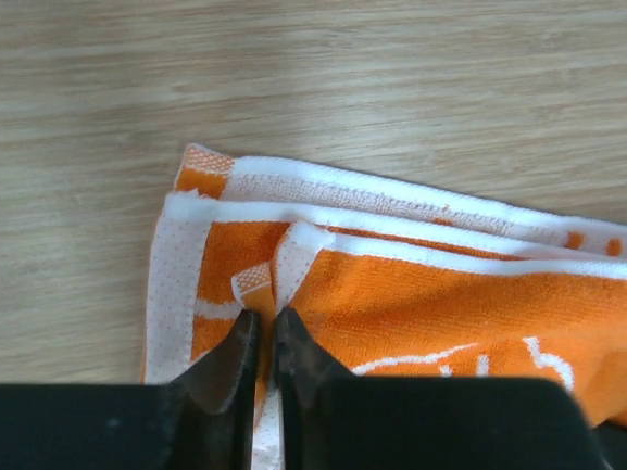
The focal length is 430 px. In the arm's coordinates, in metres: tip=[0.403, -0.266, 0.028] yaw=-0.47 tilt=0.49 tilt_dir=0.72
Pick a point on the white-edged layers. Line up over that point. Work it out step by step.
White-edged layers: pixel (263, 293)
Going straight down, the gripper lands at: (264, 298)
Gap right in the image ~ -0.003 m
Gap up in the image ~ 0.011 m
Image right, in the arm's axes = (cos(yaw), sin(yaw)) = (cos(-0.47), sin(-0.47)) = (0.892, -0.453)
Image up, in the arm's axes = (-sin(yaw), cos(yaw)) = (0.453, 0.892)
Move = gap right * image right + gap up * image up = -0.003 * (0.892, -0.453) + 0.011 * (0.453, 0.892) = (0.002, 0.011) m
New position = tip + move = (0.403, -0.266) + (0.002, 0.011) = (0.405, -0.255) m
Distance to move = sqrt(0.002**2 + 0.011**2) = 0.011 m
Lined up before the move (within 0.02 m)? 0.011 < 0.02, so yes
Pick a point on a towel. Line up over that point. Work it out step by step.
Towel: pixel (421, 293)
Going straight down, the gripper lands at: (264, 298)
Gap right in the image ~ 0.055 m
Gap up in the image ~ 0.003 m
Image right, in the arm's axes = (cos(yaw), sin(yaw)) = (cos(-0.47), sin(-0.47)) = (0.892, -0.453)
Image up, in the arm's axes = (-sin(yaw), cos(yaw)) = (0.453, 0.892)
Move = gap right * image right + gap up * image up = 0.055 * (0.892, -0.453) + 0.003 * (0.453, 0.892) = (0.050, -0.022) m
New position = tip + move = (0.403, -0.266) + (0.050, -0.022) = (0.453, -0.288) m
Distance to move = sqrt(0.050**2 + (-0.022)**2) = 0.055 m
Lined up before the move (within 0.02 m)? 0.055 >= 0.02, so no
